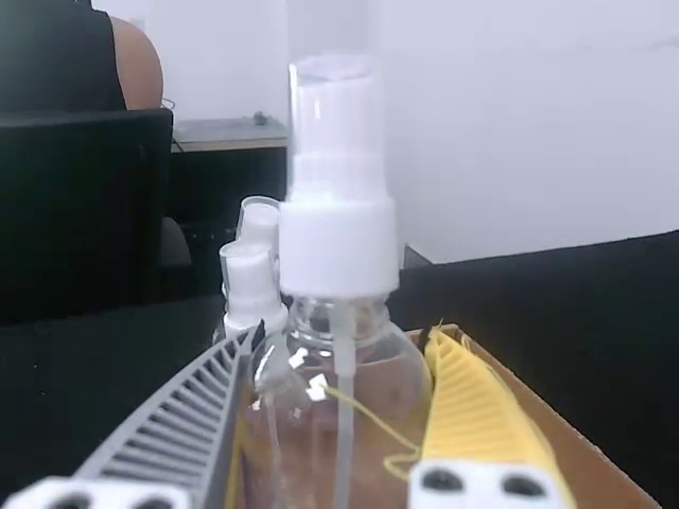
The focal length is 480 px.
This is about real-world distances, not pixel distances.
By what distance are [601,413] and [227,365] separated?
0.968 feet

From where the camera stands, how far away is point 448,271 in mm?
515

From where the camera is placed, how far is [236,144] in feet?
4.856

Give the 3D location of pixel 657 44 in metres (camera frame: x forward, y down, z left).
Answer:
(0.546, -0.232, -0.375)

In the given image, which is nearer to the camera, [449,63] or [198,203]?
[449,63]

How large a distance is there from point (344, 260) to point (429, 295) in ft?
1.280

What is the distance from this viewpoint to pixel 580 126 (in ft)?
2.221

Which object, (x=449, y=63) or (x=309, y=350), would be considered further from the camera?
(x=449, y=63)

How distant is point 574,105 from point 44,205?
686 mm

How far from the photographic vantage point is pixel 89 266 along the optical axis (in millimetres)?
591

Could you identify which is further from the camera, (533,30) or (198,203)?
(198,203)

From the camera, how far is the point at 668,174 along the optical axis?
0.569 meters

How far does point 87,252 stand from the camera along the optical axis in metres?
0.579

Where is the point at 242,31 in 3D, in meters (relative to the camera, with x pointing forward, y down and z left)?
(1.697, -0.759, 0.298)

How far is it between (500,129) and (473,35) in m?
0.172

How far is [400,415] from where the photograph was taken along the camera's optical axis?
0.329ft

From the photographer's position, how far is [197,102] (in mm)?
1762

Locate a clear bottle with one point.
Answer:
[334,403]
